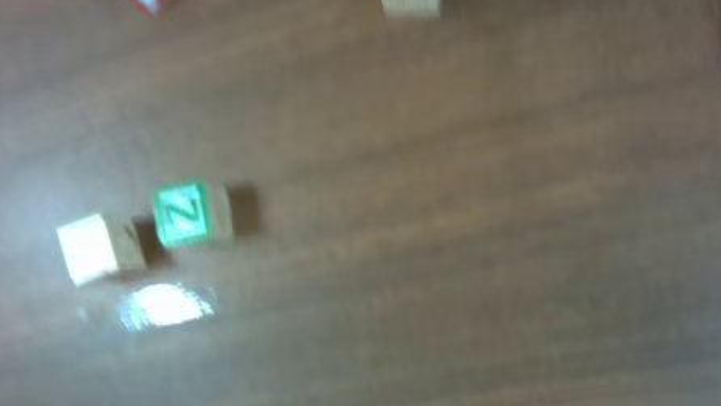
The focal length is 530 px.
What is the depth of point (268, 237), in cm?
29.8
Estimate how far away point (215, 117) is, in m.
0.305
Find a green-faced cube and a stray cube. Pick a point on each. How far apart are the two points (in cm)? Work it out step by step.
Green-faced cube: pixel (190, 205), depth ≈ 27.5 cm
Stray cube: pixel (99, 244), depth ≈ 28.3 cm
Offset across the image ≈ 5.6 cm
Depth offset = 28.3 - 27.5 = 0.8 cm
Distance = sqrt(offset across the image^2 + depth offset^2) = sqrt(5.6^2 + 0.8^2) = 5.7 cm
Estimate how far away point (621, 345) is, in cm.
26.5
